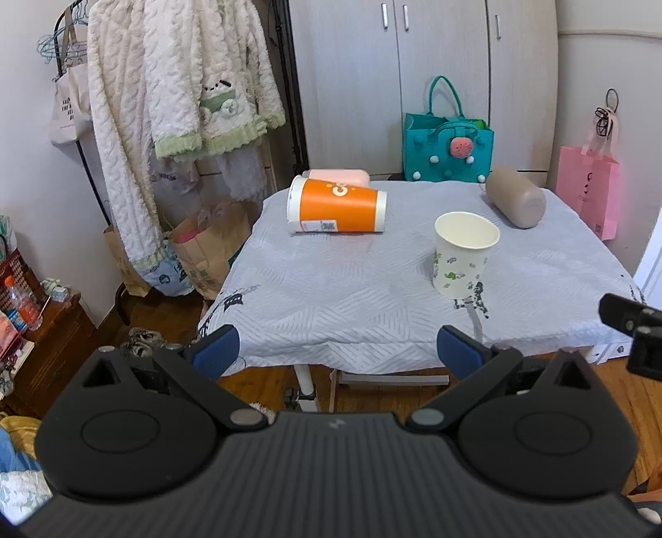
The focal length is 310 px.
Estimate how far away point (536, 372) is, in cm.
7.7
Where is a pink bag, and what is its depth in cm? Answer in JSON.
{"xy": [588, 190], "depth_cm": 76.4}
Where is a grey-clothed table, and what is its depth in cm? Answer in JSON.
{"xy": [331, 298], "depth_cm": 34.6}
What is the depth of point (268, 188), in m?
1.240
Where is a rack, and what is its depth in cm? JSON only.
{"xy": [282, 69], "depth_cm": 102.7}
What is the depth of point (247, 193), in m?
1.123
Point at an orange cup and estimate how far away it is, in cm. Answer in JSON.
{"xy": [337, 205], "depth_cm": 42.3}
